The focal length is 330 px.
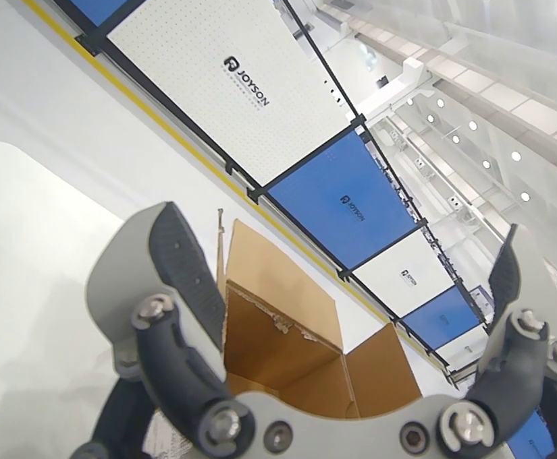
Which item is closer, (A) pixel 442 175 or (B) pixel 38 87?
(B) pixel 38 87

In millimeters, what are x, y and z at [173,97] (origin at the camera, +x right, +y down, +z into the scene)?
(-727, -917, 2344)

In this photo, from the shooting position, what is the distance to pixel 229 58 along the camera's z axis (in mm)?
2202

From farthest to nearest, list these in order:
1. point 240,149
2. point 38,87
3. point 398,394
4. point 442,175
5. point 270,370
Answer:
1. point 442,175
2. point 240,149
3. point 38,87
4. point 270,370
5. point 398,394

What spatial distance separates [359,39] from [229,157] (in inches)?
409.57

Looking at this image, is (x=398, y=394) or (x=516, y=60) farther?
(x=516, y=60)

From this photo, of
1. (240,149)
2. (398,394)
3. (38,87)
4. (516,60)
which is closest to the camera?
(398,394)

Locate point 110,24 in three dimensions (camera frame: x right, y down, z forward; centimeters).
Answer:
(-102.6, -124.4, 206.1)

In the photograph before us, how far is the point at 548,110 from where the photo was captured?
23.647ft

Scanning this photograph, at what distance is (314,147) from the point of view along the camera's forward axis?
2.66 meters

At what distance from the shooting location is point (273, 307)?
1.644 ft

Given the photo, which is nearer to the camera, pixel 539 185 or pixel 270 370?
pixel 270 370

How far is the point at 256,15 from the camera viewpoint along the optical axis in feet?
6.72

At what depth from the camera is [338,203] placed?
119.74 inches

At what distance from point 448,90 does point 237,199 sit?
1020.9 cm

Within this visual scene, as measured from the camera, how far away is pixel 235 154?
265.0 cm

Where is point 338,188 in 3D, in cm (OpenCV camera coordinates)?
(55.1, -38.1, 294.3)

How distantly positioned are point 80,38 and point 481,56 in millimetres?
10311

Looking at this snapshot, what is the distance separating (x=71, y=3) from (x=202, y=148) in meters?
1.12

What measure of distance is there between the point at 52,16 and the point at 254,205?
170.3 centimetres

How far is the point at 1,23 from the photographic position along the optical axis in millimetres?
1553

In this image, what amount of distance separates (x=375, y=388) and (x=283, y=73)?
222.8 centimetres

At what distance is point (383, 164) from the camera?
9.518ft
